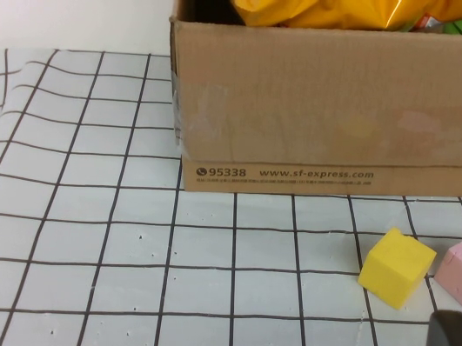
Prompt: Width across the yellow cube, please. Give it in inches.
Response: 1.5

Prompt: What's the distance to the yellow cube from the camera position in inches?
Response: 14.4

